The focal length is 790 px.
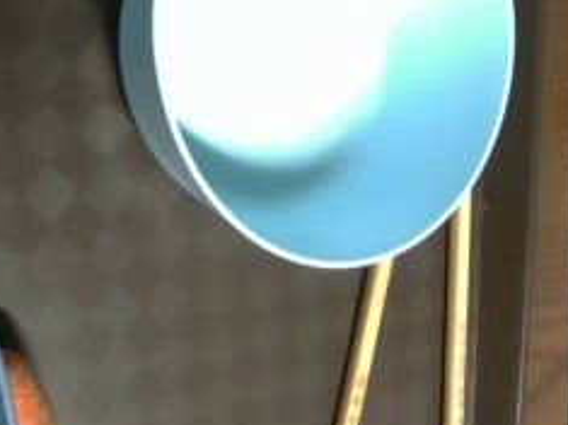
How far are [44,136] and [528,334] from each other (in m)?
0.203

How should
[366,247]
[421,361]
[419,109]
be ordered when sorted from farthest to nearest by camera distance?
[421,361], [419,109], [366,247]

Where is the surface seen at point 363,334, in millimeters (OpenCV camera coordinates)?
(27, 43, 279)

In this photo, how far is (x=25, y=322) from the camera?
8.28 inches

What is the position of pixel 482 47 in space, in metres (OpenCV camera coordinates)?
(0.057, -0.048, 0.242)

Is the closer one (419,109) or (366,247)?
(366,247)

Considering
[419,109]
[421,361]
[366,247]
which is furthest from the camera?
[421,361]

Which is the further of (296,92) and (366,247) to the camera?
(296,92)

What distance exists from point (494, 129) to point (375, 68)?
0.047 m

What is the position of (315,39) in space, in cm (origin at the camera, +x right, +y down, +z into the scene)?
(0.9, -5.3, 25.3)

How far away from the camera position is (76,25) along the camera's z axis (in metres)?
0.213

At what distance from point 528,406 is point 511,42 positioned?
0.588 feet

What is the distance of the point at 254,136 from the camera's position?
0.245m

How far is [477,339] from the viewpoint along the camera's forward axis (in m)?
0.319

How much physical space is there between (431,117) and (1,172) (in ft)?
0.418

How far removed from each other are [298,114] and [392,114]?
0.029 metres

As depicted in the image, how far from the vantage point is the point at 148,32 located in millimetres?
186

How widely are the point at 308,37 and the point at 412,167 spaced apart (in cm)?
5.3

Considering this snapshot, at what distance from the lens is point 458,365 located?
30.8 cm

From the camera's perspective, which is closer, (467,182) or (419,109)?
(467,182)

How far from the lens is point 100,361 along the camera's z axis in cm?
22.4

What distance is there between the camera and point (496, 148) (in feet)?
1.029

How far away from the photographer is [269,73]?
0.246 metres
